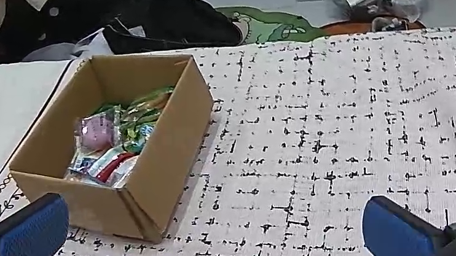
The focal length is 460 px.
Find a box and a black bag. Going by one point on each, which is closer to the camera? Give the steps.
Box: at (138, 210), depth ≈ 42.0 cm
Black bag: at (158, 19), depth ≈ 132.7 cm
Compare the depths: 42.0 < 132.7
Answer: box
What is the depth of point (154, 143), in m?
0.447
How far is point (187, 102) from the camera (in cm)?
51.1
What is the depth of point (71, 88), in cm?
55.8
